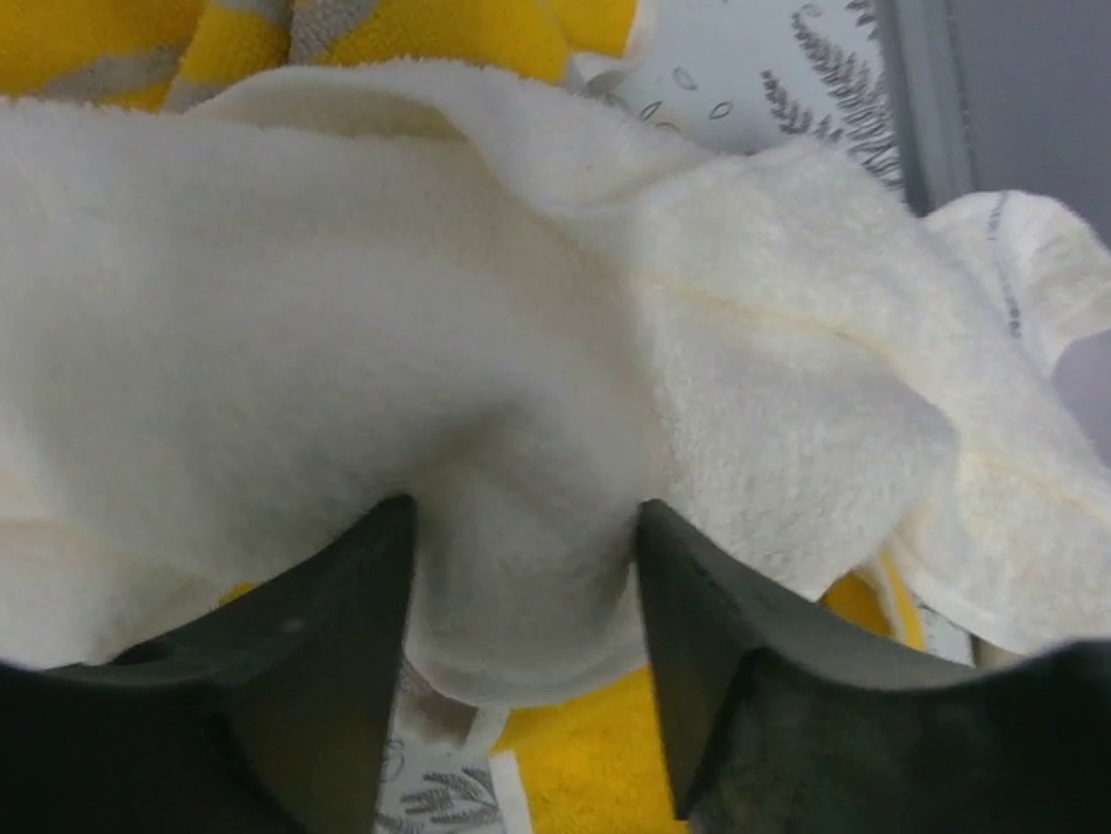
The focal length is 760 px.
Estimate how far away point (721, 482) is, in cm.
14.3
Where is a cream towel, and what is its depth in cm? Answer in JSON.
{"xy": [216, 309], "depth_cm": 11.8}
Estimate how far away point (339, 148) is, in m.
0.127
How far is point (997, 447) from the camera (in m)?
0.192
